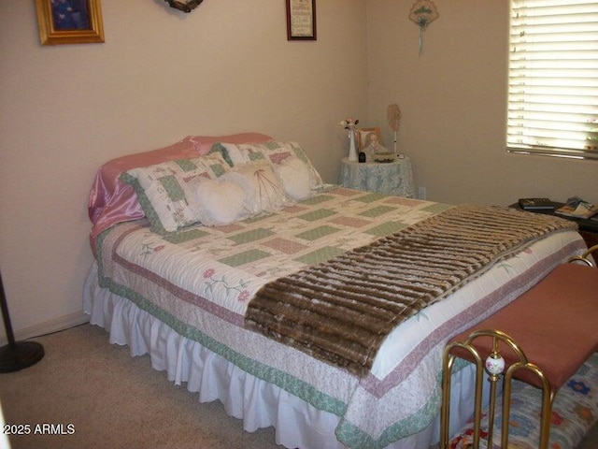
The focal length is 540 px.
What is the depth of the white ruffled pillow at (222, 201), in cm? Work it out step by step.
Edge pixels: (194, 201), (245, 201)
Actual span ≈ 27.3 cm
Apparent span = 245 - 194 = 51 px
Distance from the camera = focal length · actual span / apparent span = 540 · 27.3 / 51 = 289.1 cm
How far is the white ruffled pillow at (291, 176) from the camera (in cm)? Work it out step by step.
Edge pixels: (287, 158), (305, 199)
Actual span ≈ 27.5 cm
Apparent span = √((305 - 287)² + (199 - 158)²) = 45 px
Distance from the camera = focal length · actual span / apparent span = 540 · 27.5 / 45 = 330.0 cm
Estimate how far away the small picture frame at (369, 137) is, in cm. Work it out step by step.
Edge pixels: (355, 138), (381, 138)
Actual span ≈ 20.7 cm
Apparent span = 381 - 355 = 26 px
Distance from the camera = focal length · actual span / apparent span = 540 · 20.7 / 26 = 429.9 cm
